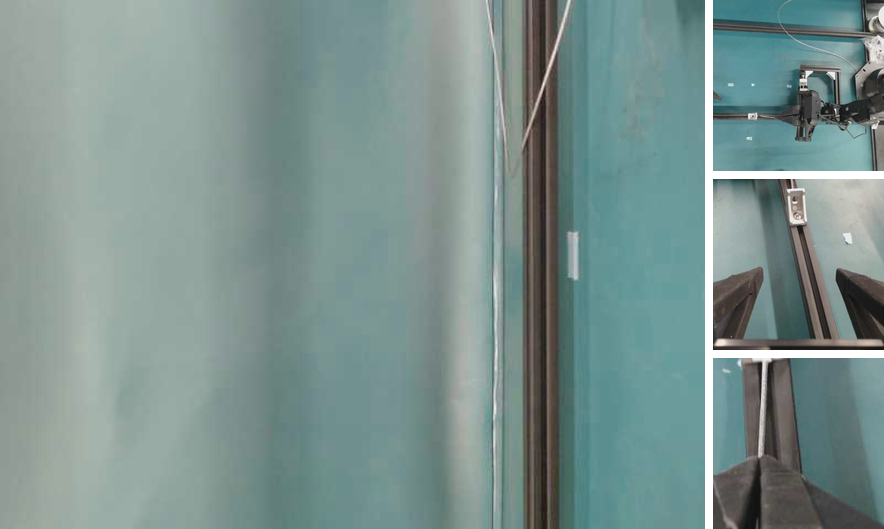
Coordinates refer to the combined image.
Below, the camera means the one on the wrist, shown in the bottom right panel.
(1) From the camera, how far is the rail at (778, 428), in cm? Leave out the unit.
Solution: 20
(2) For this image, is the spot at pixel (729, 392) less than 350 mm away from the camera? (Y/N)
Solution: Y
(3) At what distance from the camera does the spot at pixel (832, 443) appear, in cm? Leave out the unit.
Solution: 24
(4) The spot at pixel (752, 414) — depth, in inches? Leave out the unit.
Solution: 8
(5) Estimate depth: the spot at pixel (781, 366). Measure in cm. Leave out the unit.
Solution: 21
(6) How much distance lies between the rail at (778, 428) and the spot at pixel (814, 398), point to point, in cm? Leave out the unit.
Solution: 6
